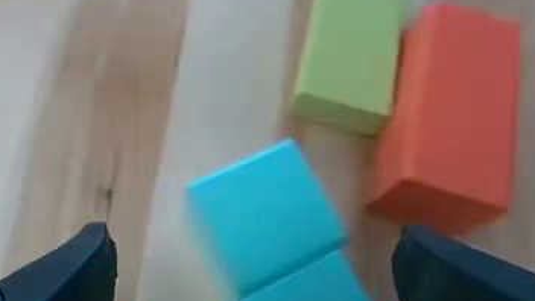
Hit the orange-red block at x=449, y=113 sideways toward the nearest side edge of the frame. Which way is that, left or right? Answer in JSON. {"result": "right"}
If the orange-red block at x=449, y=113 slid straight away from the gripper, which way would it move across this image, right or left? Answer in JSON. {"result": "right"}
